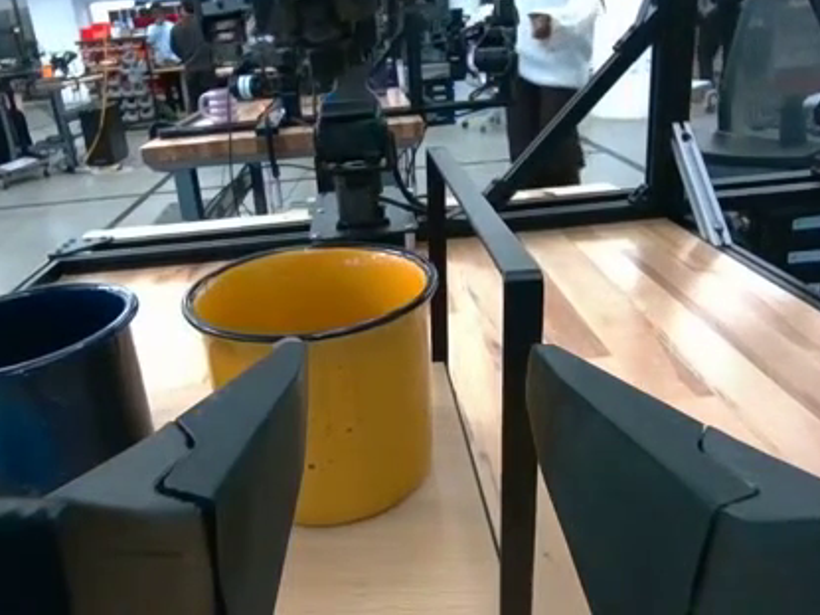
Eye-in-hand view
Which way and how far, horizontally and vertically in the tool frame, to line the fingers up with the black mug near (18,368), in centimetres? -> You'd move 15.0cm left and 6.9cm down.
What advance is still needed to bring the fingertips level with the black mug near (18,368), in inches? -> About 4.9in, forward only.
